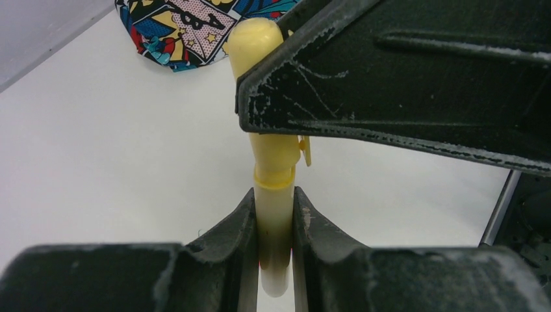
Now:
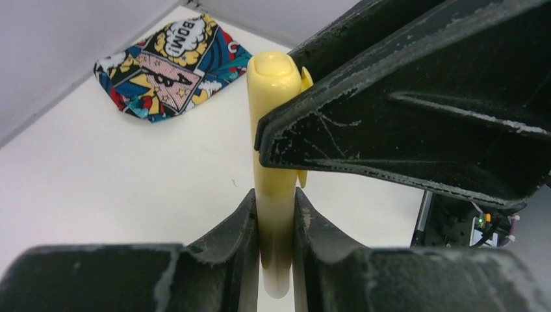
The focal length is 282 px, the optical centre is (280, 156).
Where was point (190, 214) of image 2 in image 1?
[207, 185]
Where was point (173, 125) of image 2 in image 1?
[199, 77]
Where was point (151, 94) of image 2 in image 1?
[175, 36]
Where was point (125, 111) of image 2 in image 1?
[144, 54]
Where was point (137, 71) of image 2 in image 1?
[161, 6]
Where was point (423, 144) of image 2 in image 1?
moved
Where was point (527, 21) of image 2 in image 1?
out of view
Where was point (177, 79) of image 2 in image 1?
[208, 21]
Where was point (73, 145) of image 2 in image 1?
[86, 89]
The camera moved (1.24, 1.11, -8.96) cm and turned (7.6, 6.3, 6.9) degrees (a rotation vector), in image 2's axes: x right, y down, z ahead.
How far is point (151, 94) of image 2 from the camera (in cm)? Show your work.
Match in image 1: (175, 36)
Lens distortion: small
Corrected for the turn = (175, 36) rotated by (-7.6, -6.3, -6.9) degrees = (132, 88)
Disparity in x = 132 − 151 = -19 px
Pixels from centre = 132 − 280 = -148 px
Depth = (focal length × move right − pixels from centre × move ahead) ÷ disparity = (282 × 1.24 − (-148) × (-8.96)) ÷ (-19) = (349.68 − 1326.08) ÷ (-19) = -976.4 ÷ (-19) = 51.4 cm
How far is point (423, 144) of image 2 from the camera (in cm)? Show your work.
Match in image 1: it moved, so can't triangulate
Depth by eye ≈ 8.2 cm
